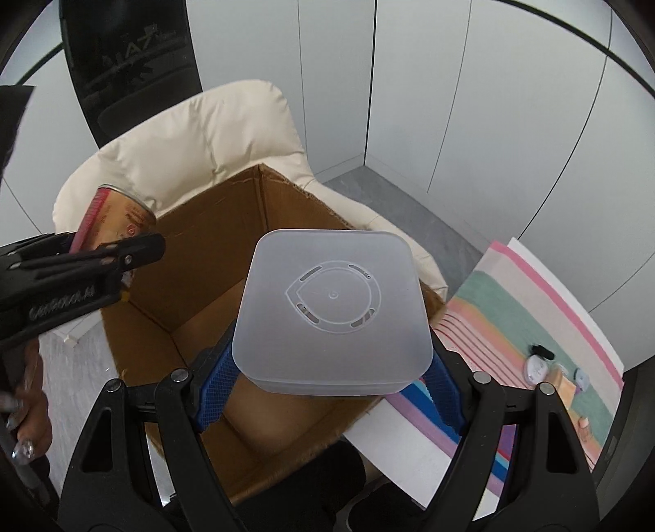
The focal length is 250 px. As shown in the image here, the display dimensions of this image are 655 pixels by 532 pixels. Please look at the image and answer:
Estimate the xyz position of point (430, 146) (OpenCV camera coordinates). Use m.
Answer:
(0.427, -0.471, 0.921)

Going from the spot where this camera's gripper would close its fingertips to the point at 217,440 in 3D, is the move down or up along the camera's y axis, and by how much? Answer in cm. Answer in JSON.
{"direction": "down", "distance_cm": 18.4}

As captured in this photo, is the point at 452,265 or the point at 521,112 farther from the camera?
the point at 452,265

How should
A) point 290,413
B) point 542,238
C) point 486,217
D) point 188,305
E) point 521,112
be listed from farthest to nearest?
point 486,217, point 542,238, point 521,112, point 188,305, point 290,413

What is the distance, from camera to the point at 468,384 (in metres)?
0.067

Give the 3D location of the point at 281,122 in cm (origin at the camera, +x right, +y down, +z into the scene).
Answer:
(-8.8, -25.3, 41.5)

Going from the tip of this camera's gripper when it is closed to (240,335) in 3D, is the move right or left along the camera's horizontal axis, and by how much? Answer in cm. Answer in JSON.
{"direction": "left", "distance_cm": 3.5}

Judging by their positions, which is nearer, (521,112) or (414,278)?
(414,278)

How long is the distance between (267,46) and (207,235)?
0.707 meters

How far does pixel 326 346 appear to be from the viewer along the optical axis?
0.291 ft

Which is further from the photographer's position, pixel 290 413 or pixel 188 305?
pixel 188 305

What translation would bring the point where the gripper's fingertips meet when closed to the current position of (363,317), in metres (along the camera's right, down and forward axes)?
(0.012, -0.014, -0.033)

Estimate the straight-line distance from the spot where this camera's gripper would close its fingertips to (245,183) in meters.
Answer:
0.264

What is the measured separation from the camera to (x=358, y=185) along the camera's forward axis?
1238 millimetres

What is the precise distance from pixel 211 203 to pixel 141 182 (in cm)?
18.5

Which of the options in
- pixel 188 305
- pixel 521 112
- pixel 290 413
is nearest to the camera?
pixel 290 413

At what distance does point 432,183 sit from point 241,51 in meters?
0.929

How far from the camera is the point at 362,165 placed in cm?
133.3

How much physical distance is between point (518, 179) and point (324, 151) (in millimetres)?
842

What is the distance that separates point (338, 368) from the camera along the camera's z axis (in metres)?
0.084

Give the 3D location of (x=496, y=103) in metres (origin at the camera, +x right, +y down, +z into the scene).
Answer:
(0.554, -0.513, 0.572)

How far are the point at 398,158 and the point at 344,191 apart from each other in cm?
31.3

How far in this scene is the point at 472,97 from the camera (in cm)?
63.2

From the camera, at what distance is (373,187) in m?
1.231

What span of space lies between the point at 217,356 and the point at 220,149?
1.417 feet

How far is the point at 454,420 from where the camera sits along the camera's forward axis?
0.200 ft

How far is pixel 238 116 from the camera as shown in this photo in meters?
0.384
